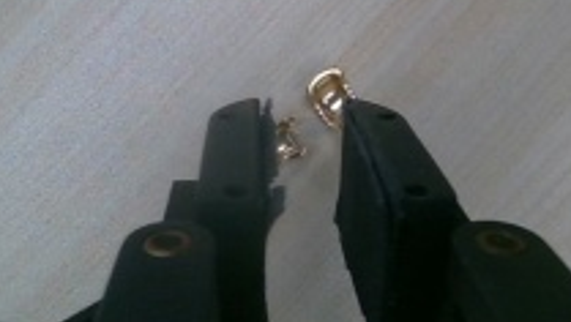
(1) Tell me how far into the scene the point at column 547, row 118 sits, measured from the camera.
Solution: It's roughly 0.144 m from the lens.
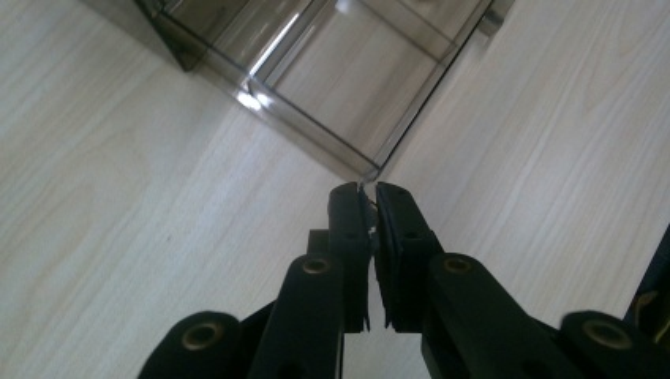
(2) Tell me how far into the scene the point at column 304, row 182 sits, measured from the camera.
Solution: It's roughly 0.161 m from the lens.
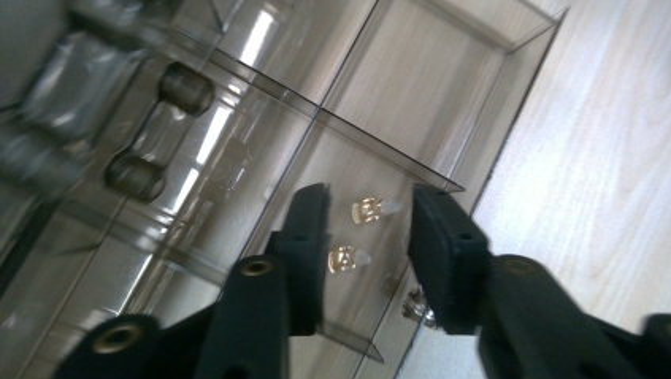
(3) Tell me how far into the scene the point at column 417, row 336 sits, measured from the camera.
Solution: It's roughly 0.144 m from the lens.
